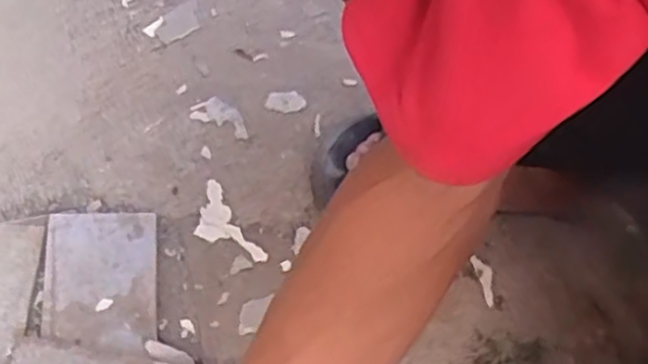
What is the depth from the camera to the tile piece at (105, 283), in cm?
57.6
